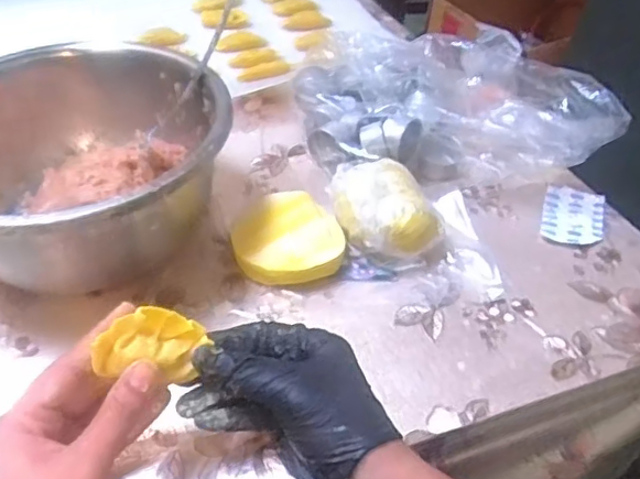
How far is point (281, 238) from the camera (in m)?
0.501
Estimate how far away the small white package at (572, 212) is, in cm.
53.4
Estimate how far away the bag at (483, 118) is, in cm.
60.4
